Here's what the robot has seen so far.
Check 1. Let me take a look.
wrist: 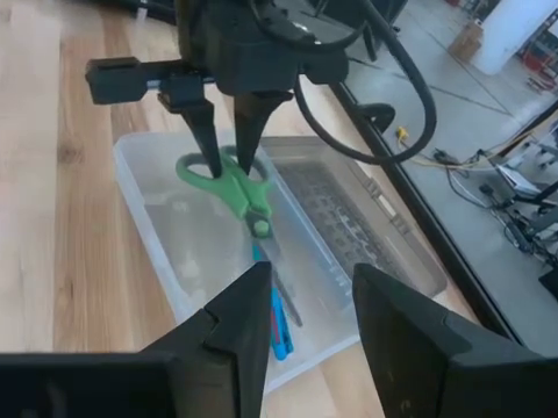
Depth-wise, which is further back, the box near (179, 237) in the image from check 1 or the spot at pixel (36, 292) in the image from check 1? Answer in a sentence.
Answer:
Given the box near (179, 237) in the image from check 1 and the spot at pixel (36, 292) in the image from check 1, the farther one from the lens is the box near (179, 237) in the image from check 1.
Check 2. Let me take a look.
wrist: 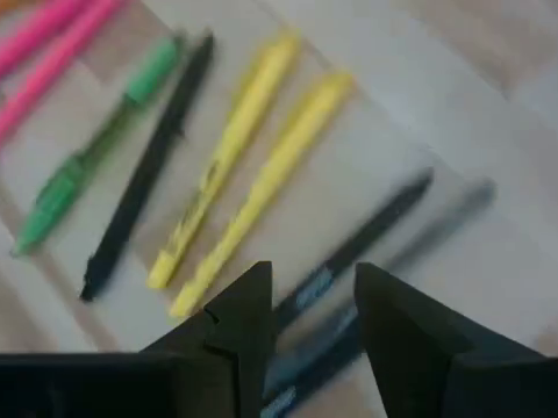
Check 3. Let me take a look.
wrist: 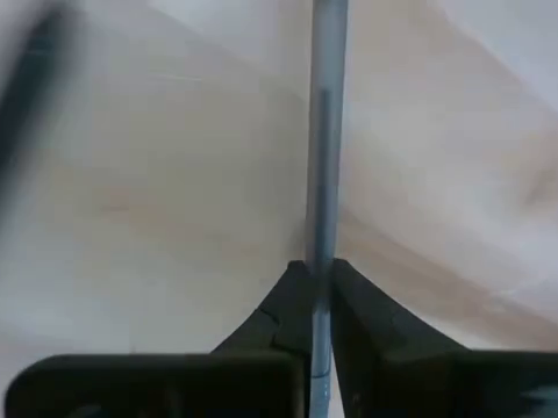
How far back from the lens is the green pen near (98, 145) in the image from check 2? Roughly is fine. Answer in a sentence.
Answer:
The estimated depth of the green pen near (98, 145) in the image from check 2 from the camera is 0.19 m.
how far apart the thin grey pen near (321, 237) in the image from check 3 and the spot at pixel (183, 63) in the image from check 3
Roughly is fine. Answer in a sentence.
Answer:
From the thin grey pen near (321, 237) in the image from check 3 to the spot at pixel (183, 63) in the image from check 3 it is 0.06 m.
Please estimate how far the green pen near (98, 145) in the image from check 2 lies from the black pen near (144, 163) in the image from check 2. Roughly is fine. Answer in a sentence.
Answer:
The vector from the green pen near (98, 145) in the image from check 2 to the black pen near (144, 163) in the image from check 2 has a length of 0.03 m.
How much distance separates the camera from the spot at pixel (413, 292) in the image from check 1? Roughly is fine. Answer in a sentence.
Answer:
Looking through the camera, the spot at pixel (413, 292) in the image from check 1 is about 0.08 m away.
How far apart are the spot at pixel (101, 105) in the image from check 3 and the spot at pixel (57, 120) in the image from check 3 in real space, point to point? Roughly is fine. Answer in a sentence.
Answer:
The actual distance between the spot at pixel (101, 105) in the image from check 3 and the spot at pixel (57, 120) in the image from check 3 is close to 0.01 m.
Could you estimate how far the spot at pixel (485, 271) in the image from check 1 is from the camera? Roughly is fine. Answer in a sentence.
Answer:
Along the camera's viewing axis, the spot at pixel (485, 271) in the image from check 1 is 2.28 m out.
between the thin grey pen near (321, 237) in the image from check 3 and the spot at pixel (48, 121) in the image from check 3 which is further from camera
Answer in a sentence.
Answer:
Out of the thin grey pen near (321, 237) in the image from check 3 and the spot at pixel (48, 121) in the image from check 3, the one further from the camera is the thin grey pen near (321, 237) in the image from check 3.
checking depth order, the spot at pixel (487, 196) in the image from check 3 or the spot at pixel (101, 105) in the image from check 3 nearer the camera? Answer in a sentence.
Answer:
Between the spot at pixel (487, 196) in the image from check 3 and the spot at pixel (101, 105) in the image from check 3, the one closer to the camera is the spot at pixel (101, 105) in the image from check 3.
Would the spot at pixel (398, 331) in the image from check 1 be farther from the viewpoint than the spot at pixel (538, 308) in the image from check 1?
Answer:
no
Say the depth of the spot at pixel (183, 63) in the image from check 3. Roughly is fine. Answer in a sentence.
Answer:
The distance from the camera to the spot at pixel (183, 63) in the image from check 3 is 0.10 m.
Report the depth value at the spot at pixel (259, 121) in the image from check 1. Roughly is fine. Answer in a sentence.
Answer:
The distance from the camera to the spot at pixel (259, 121) in the image from check 1 comes out to 0.29 m.
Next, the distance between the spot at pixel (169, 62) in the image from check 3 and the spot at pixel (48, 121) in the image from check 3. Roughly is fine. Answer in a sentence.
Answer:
The vector from the spot at pixel (169, 62) in the image from check 3 to the spot at pixel (48, 121) in the image from check 3 has a length of 0.03 m.
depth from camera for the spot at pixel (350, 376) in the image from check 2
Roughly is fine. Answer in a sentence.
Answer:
In camera coordinates, the spot at pixel (350, 376) in the image from check 2 has a depth of 0.16 m.
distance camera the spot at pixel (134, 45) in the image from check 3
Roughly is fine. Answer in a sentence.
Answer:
In camera coordinates, the spot at pixel (134, 45) in the image from check 3 has a depth of 0.09 m.
